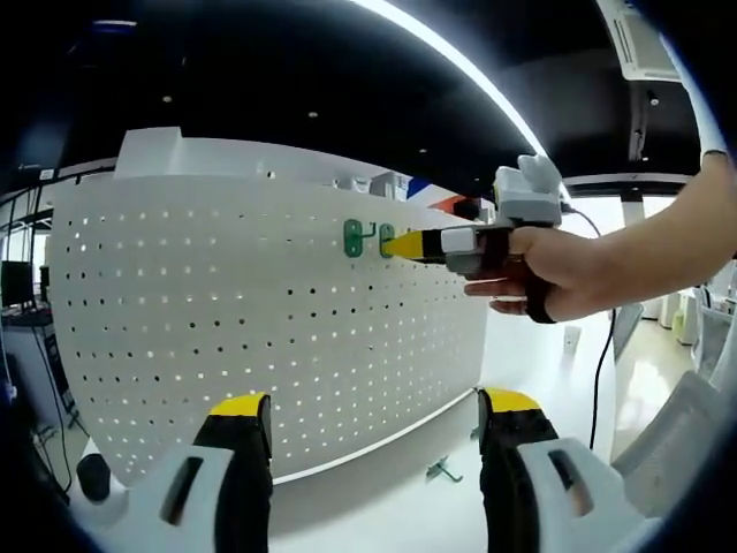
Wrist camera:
Question: What's the range from the camera to the loose metal hook at (440, 468)?
Answer: 259mm.

Question: What's the range from the camera to the white pegboard mounting plate at (230, 300)?
Answer: 203mm.

Question: What's the range from the camera to the surface at (457, 122)?
Answer: 2418mm.

